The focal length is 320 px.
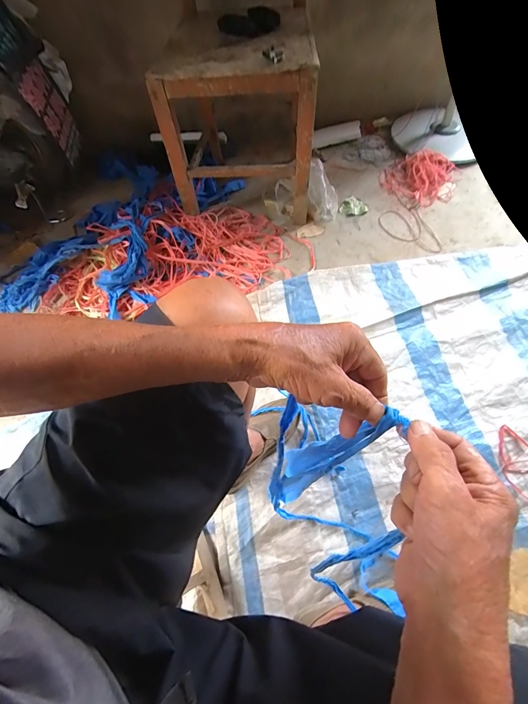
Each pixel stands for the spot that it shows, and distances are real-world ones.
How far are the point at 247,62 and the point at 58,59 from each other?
3.133 ft

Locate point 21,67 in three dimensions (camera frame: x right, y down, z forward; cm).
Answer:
(-77.4, -90.6, 104.7)

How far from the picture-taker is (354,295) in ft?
3.412

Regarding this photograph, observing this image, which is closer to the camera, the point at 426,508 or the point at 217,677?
the point at 426,508

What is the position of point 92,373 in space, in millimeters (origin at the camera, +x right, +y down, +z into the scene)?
(-121, 15, 230)

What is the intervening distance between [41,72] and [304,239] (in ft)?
3.239

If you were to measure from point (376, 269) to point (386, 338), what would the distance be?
27.3 cm

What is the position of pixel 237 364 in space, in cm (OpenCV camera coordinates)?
(-1.9, 0.9, 23.8)

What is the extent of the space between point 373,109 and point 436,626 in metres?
1.975

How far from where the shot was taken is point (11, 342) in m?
0.217

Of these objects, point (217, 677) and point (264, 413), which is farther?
point (264, 413)

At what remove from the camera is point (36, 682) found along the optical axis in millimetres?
217

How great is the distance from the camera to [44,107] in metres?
1.054

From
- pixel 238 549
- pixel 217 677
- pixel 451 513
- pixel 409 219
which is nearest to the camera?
pixel 451 513

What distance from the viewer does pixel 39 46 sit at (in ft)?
3.245

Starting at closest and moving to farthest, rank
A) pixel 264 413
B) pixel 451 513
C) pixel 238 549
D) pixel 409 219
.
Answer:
1. pixel 451 513
2. pixel 238 549
3. pixel 264 413
4. pixel 409 219

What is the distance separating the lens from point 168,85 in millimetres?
844

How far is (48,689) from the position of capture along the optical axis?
0.212 meters

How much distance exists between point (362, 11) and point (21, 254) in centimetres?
172.4

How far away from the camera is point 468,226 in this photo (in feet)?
4.018

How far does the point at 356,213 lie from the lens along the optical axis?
1.257m

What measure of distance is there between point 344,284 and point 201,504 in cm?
86.1
